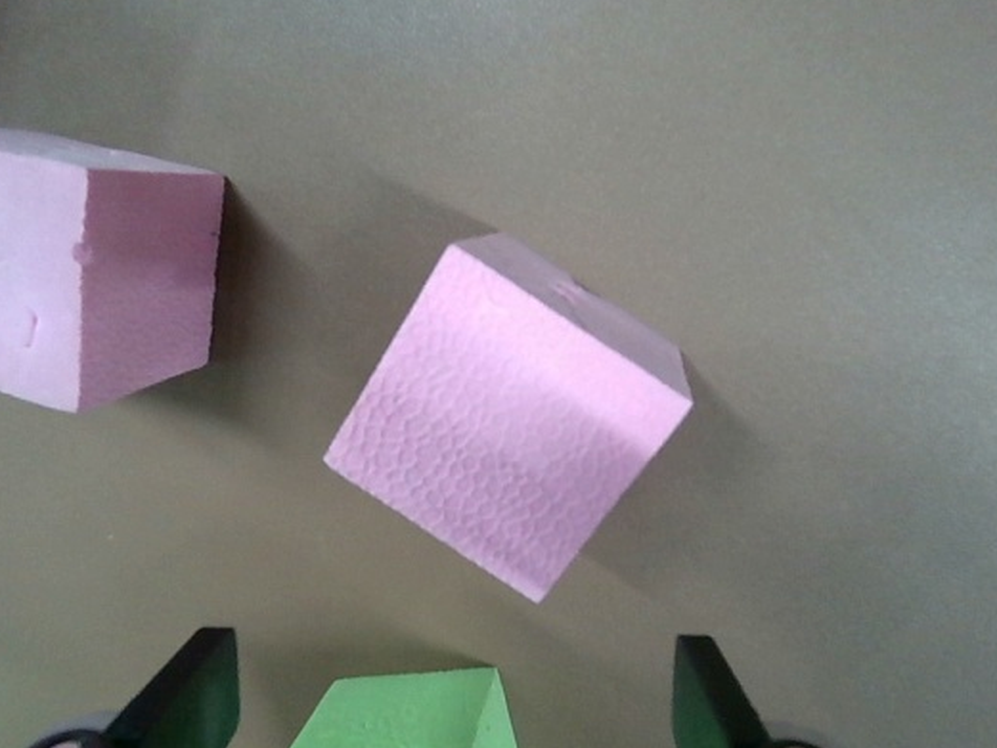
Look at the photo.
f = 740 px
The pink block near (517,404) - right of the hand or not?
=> Yes.
